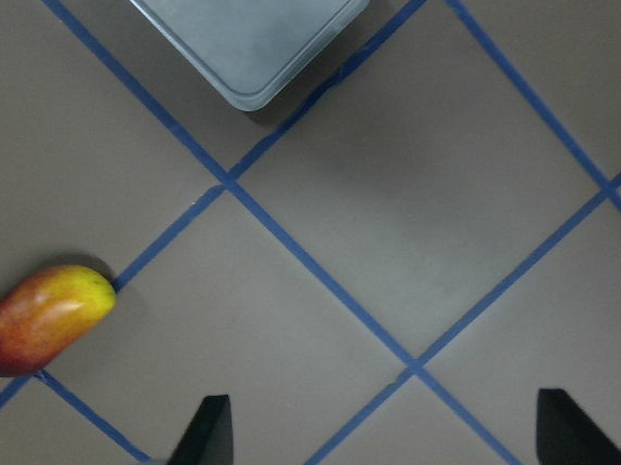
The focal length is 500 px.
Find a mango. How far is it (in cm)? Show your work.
Position in the image: (61, 302)
Opposite edges: (17, 287), (65, 346)
Size in pixels = √((65 − 17)² + (346 − 287)²) = 76 px
Physical size ≈ 5.9 cm
Depth = focal length × physical size ÷ size in pixels = 500 × 5.9 ÷ 76 = 38.8 cm
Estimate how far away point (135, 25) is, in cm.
40.1
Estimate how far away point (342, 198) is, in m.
0.437
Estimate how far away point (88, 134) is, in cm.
41.1
